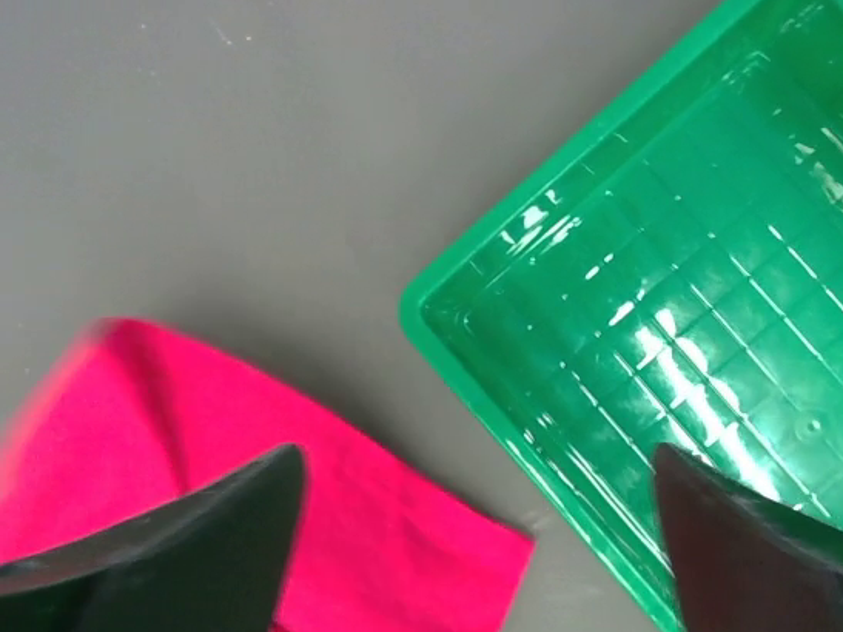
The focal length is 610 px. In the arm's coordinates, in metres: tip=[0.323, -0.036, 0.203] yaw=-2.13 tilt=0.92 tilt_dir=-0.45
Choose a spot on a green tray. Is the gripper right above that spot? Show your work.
Green tray: at (463, 330)
Spot straight below the gripper: (520, 428)
Error right in the picture ≈ -0.037 m
Error up in the picture ≈ 0.051 m
Picture right, in the arm's axes = (cos(yaw), sin(yaw)) = (cos(-2.13), sin(-2.13)) = (-0.531, -0.848)
Picture up, in the arm's axes = (-sin(yaw), cos(yaw)) = (0.848, -0.531)
Move = error right · picture right + error up · picture up = -0.037 · (-0.531, -0.848) + 0.051 · (0.848, -0.531) = (0.063, 0.004) m
Goal = tip + move = (0.323, -0.036) + (0.063, 0.004) = (0.386, -0.032) m
Distance to move = √(0.063² + 0.004²) = 0.063 m
Lined up (within 0.02 m)? 0.063 ≥ 0.02, so no
